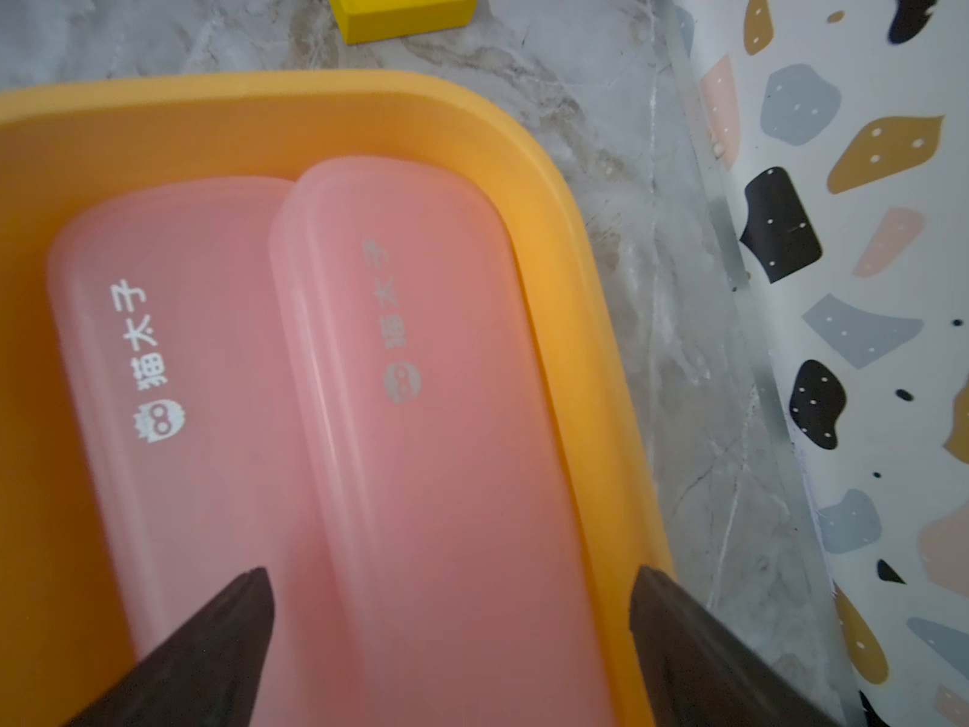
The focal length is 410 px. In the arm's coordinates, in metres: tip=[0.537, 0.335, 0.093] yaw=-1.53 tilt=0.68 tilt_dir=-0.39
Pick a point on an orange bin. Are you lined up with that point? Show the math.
Orange bin: pixel (269, 93)
Going straight down, the gripper lands at: (451, 588)
Gap right in the picture ≈ -0.047 m
Gap up in the picture ≈ 0.107 m
Picture right, in the arm's axes = (cos(yaw), sin(yaw)) = (cos(-1.53), sin(-1.53)) = (0.041, -0.999)
Picture up, in the arm's axes = (-sin(yaw), cos(yaw)) = (0.999, 0.041)
Move = gap right · picture right + gap up · picture up = -0.047 · (0.041, -0.999) + 0.107 · (0.999, 0.041) = (0.105, 0.051) m
Goal = tip + move = (0.537, 0.335) + (0.105, 0.051) = (0.642, 0.386) m
Length of the move = √(0.105² + 0.051²) = 0.117 m
Lined up (within 0.02 m)? 0.117 ≥ 0.02, so no
